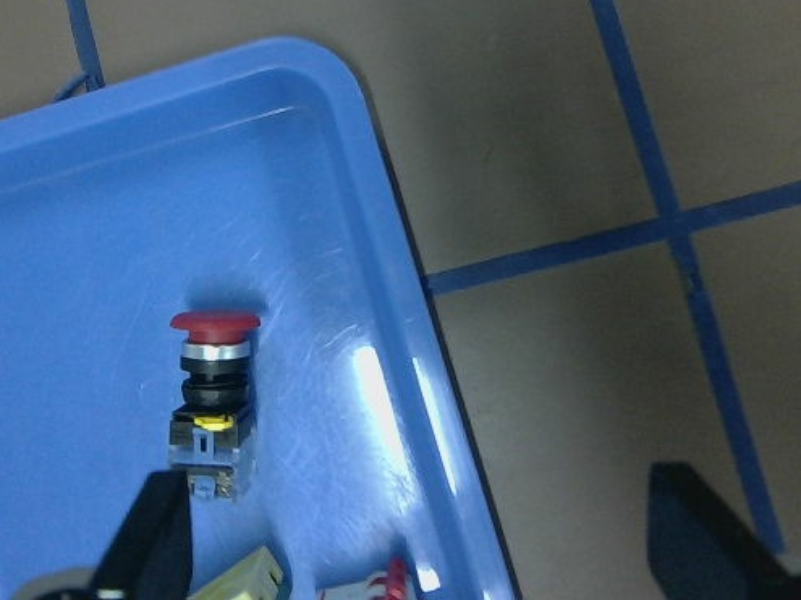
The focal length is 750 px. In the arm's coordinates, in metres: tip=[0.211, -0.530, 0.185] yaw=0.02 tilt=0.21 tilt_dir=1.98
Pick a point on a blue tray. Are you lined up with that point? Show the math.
Blue tray: at (21, 253)
Going straight down, the gripper lands at: (419, 383)
Gap right in the picture ≈ -0.185 m
Gap up in the picture ≈ 0.058 m
Picture right, in the arm's axes = (cos(yaw), sin(yaw)) = (cos(0.02), sin(0.02)) = (1.000, 0.020)
Picture up, in the arm's axes = (-sin(yaw), cos(yaw)) = (-0.020, 1.000)
Move = gap right × picture right + gap up × picture up = -0.185 × (1.000, 0.020) + 0.058 × (-0.020, 1.000) = (-0.186, 0.054) m
Target = tip + move = (0.211, -0.530) + (-0.186, 0.054) = (0.025, -0.476) m
Length of the move = √((-0.186)² + 0.054²) = 0.194 m
Lined up (within 0.02 m)? 0.194 ≥ 0.02, so no
